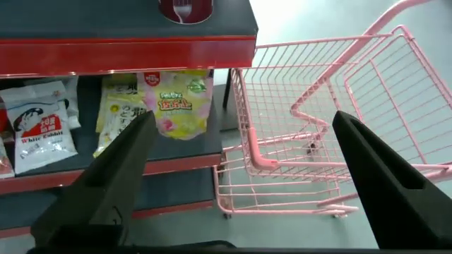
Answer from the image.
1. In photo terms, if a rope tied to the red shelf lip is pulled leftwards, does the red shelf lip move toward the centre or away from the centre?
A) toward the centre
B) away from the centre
B
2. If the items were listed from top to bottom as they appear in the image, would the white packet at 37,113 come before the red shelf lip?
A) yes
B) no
A
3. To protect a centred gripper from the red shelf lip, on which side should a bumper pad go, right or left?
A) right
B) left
B
